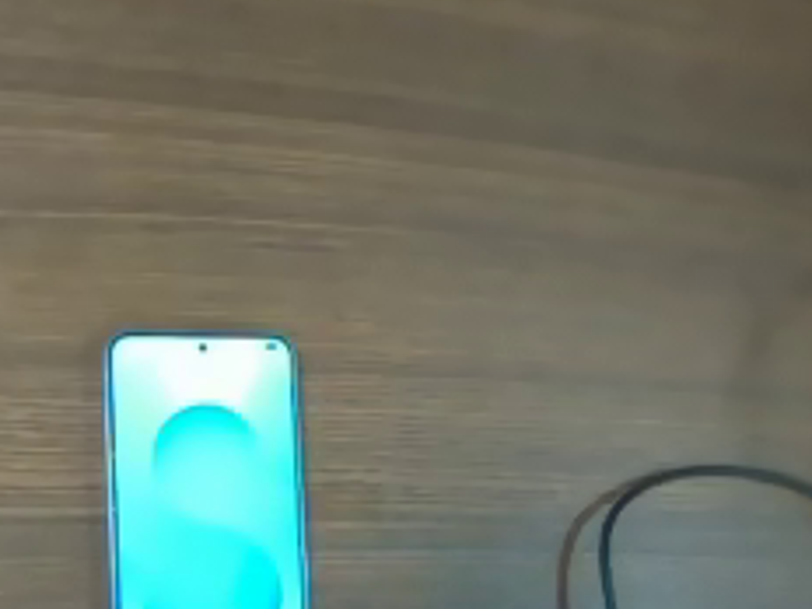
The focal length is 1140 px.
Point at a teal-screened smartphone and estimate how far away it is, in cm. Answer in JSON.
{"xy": [204, 390], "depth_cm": 41.2}
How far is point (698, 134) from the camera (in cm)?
51.5
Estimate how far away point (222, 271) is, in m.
0.429
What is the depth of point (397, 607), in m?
0.439
